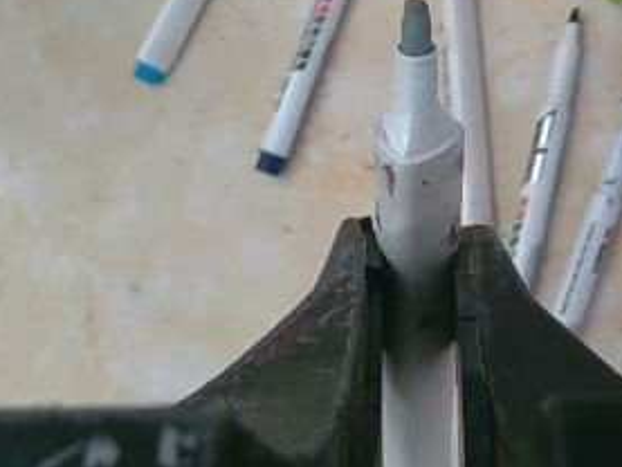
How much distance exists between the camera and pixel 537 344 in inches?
3.64

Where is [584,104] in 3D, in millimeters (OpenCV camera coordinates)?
(91, -42, 282)

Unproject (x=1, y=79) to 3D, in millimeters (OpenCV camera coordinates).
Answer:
(-126, -64, 380)

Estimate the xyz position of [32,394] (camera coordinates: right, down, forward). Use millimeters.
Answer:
(-102, 59, 360)

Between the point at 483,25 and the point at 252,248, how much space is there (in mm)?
115

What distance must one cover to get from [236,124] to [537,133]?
0.11m

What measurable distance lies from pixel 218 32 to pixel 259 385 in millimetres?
272

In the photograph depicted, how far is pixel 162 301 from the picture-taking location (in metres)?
0.34

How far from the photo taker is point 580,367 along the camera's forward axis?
8.6 cm

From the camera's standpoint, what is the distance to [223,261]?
33.2 cm

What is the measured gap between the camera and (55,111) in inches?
14.48

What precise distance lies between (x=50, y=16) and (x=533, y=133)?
207 mm

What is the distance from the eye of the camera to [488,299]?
10.6cm

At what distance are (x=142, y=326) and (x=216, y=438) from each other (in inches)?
12.33

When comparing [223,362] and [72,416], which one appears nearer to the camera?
[72,416]

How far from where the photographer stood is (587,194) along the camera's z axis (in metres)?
0.28

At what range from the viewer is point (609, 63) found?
0.915ft

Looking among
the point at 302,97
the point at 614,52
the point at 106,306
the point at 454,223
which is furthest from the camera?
the point at 106,306

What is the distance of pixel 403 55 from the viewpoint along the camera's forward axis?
108 mm

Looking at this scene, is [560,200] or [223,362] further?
[223,362]

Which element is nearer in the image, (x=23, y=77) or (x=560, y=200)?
(x=560, y=200)

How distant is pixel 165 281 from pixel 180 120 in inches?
2.38

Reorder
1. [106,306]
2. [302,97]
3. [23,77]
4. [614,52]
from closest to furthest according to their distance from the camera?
1. [614,52]
2. [302,97]
3. [106,306]
4. [23,77]
